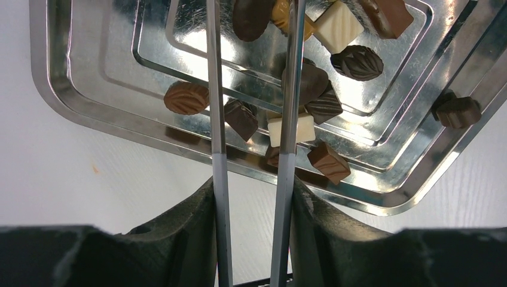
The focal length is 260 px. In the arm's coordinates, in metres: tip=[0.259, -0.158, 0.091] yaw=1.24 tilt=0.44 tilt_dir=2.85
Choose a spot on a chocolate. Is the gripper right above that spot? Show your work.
Chocolate: at (356, 63)
Where the gripper would land: (256, 126)
Gap right in the picture ≈ 0.071 m
Gap up in the picture ≈ 0.054 m
Picture right, in the arm's axes = (cos(yaw), sin(yaw)) = (cos(1.24), sin(1.24)) = (0.325, 0.946)
Picture up, in the arm's axes = (-sin(yaw), cos(yaw)) = (-0.946, 0.325)
Move = gap right · picture right + gap up · picture up = 0.071 · (0.325, 0.946) + 0.054 · (-0.946, 0.325) = (-0.028, 0.085) m
New position = tip + move = (0.259, -0.158) + (-0.028, 0.085) = (0.231, -0.073) m
Length of the move = √((-0.028)² + 0.085²) = 0.089 m
Lined up (within 0.02 m)? 0.089 ≥ 0.02, so no
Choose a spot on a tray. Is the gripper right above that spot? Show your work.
Tray: at (116, 48)
Where the gripper would land: (256, 126)
Gap right in the picture ≈ -0.105 m
Gap up in the picture ≈ 0.063 m
Picture right, in the arm's axes = (cos(yaw), sin(yaw)) = (cos(1.24), sin(1.24)) = (0.325, 0.946)
Picture up, in the arm's axes = (-sin(yaw), cos(yaw)) = (-0.946, 0.325)
Move = gap right · picture right + gap up · picture up = -0.105 · (0.325, 0.946) + 0.063 · (-0.946, 0.325) = (-0.094, -0.079) m
New position = tip + move = (0.259, -0.158) + (-0.094, -0.079) = (0.165, -0.237) m
Length of the move = √((-0.094)² + (-0.079)²) = 0.123 m
Lined up (within 0.02 m)? 0.123 ≥ 0.02, so no
